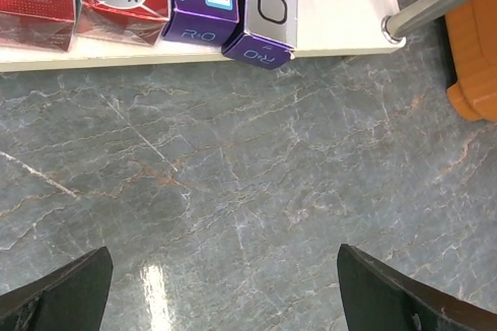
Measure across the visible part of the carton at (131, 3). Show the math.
Physical span ≈ 5.6 cm
Endpoints: (80, 3), (168, 3)
Span in the image = 168 - 80 = 88 px
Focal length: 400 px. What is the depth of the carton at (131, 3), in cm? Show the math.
Depth = focal length × physical span / span in the image = 400 × 5.6 / 88 = 25.5 cm
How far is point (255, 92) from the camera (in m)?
0.410
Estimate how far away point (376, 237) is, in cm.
46.6
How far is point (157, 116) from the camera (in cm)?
36.1
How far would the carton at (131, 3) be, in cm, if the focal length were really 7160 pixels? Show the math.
Depth = focal length × physical span / span in the image = 7160 × 5.6 / 88 = 455.6 cm
